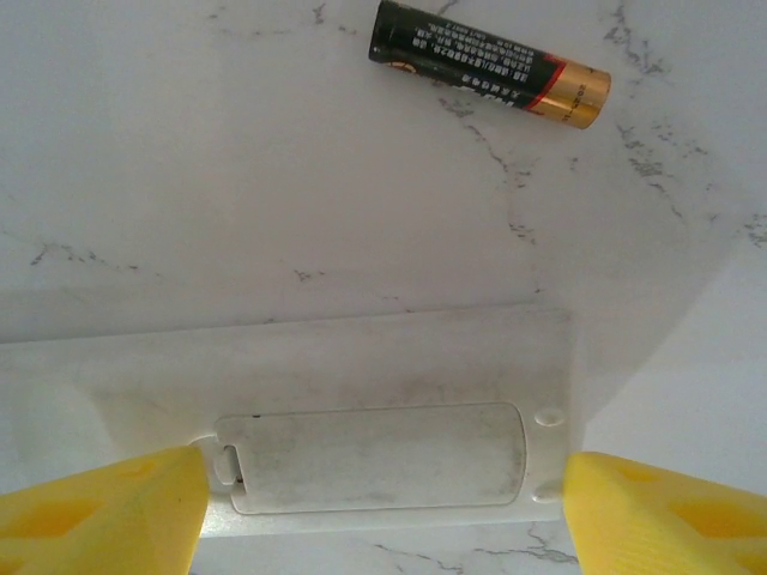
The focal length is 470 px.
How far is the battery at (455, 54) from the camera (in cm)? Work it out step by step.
True size ~ 4.2 cm
Edge pixels: (374, 28), (603, 104)
Apparent size = sqrt((603 - 374)**2 + (104 - 28)**2) = 241 px
Distance from the camera = focal length * true size / apparent size = 470 * 4.2 / 241 = 8.2 cm
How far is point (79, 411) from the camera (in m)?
0.10
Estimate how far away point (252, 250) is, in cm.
10.3
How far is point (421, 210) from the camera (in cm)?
9.9
